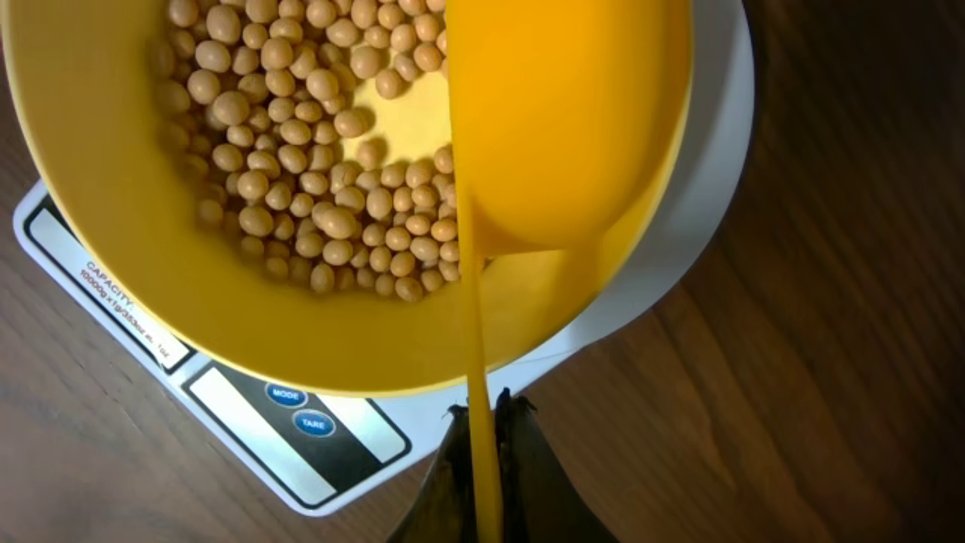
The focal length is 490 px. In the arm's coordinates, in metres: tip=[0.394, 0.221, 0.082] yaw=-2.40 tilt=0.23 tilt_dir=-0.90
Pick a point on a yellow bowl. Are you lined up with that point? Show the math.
Yellow bowl: pixel (350, 344)
Where the gripper would land: (475, 316)
Error right in the image ≈ -0.034 m
Error up in the image ≈ 0.007 m (measured parallel to the ground, though from here the point appears below the landing spot)
Image right, in the arm's axes = (cos(yaw), sin(yaw)) = (cos(-2.40), sin(-2.40)) = (-0.737, -0.675)
Image up, in the arm's axes = (-sin(yaw), cos(yaw)) = (0.675, -0.737)
Move = error right * image right + error up * image up = -0.034 * (-0.737, -0.675) + 0.007 * (0.675, -0.737) = (0.030, 0.018) m
Target = tip + move = (0.394, 0.221) + (0.030, 0.018) = (0.424, 0.239) m
Length of the move = sqrt(0.030^2 + 0.018^2) = 0.035 m
Lined up (within 0.02 m)? 0.035 >= 0.02, so no
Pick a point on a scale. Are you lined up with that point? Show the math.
Scale: pixel (323, 445)
Where the gripper would land: (475, 316)
Error right in the image ≈ -0.055 m
Error up in the image ≈ -0.044 m
Image right, in the arm's axes = (cos(yaw), sin(yaw)) = (cos(-2.40), sin(-2.40)) = (-0.737, -0.675)
Image up, in the arm's axes = (-sin(yaw), cos(yaw)) = (0.675, -0.737)
Move = error right * image right + error up * image up = -0.055 * (-0.737, -0.675) + (-0.044) * (0.675, -0.737) = (0.011, 0.070) m
Target = tip + move = (0.394, 0.221) + (0.011, 0.070) = (0.405, 0.291) m
Length of the move = sqrt(0.011^2 + 0.070^2) = 0.071 m
Lined up (within 0.02 m)? 0.071 >= 0.02, so no
